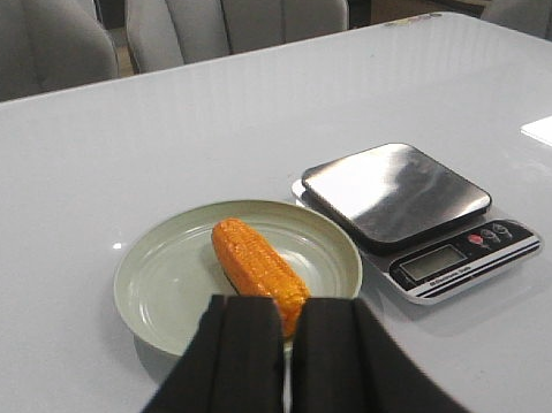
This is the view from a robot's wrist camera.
Q: how far is pixel (x=319, y=255) from pixel (x=310, y=24) in real life
In cm, please. Leave out the unit.
A: 85.9
Q: how far is pixel (x=236, y=115) from pixel (x=45, y=377) in real life
In cm, please. Leave out the unit.
A: 44.8
Q: how far is pixel (x=54, y=291) from pixel (x=479, y=136) in real life
In cm, please. Leave out the unit.
A: 50.6
Q: Of pixel (x=319, y=255) and pixel (x=310, y=24), which one is farther from the camera?
A: pixel (x=310, y=24)
Q: Camera-to-pixel (x=236, y=115) range? In cm, please. Leave out the unit.
A: 76.6
Q: I need to know if pixel (x=54, y=291) is closer than 26 cm to the camera. True or false?
A: false
Q: Pixel (x=45, y=377) vs pixel (x=479, y=136): is the first one nearer the camera? True or false?
A: true
